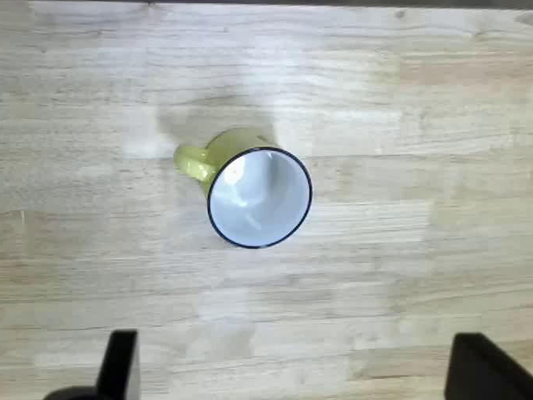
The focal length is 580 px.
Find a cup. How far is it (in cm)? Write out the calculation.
Position in the image: (253, 179)
Endpoints: (220, 133), (284, 238)
Apparent span = √((284 - 220)² + (238 - 133)²) = 123 px
Physical span ≈ 11.6 cm
Depth = focal length · physical span / apparent span = 580 · 11.6 / 123 = 54.7 cm
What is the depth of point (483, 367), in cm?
14.1
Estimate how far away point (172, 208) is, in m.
0.600
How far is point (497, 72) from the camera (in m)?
0.574
